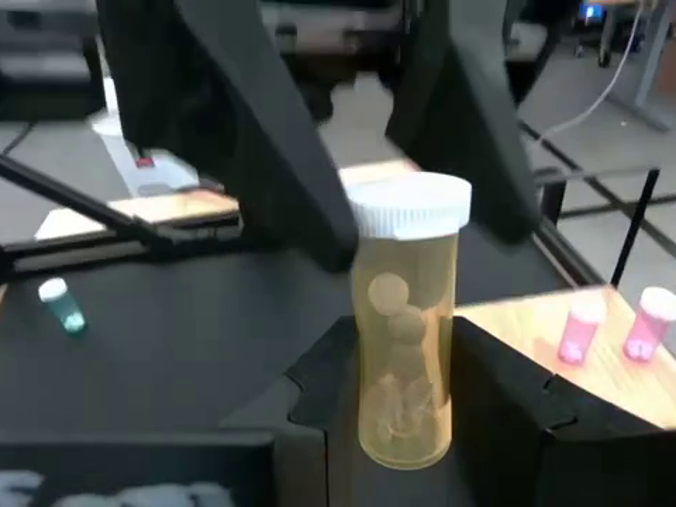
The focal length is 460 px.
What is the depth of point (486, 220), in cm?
11.1
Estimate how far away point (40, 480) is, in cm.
3.5
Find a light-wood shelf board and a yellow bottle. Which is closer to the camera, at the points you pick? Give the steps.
Light-wood shelf board: pixel (537, 324), depth ≈ 43.0 cm
Yellow bottle: pixel (403, 354), depth ≈ 9.3 cm
Depths: 9.3 < 43.0
Answer: yellow bottle
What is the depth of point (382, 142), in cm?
294.9
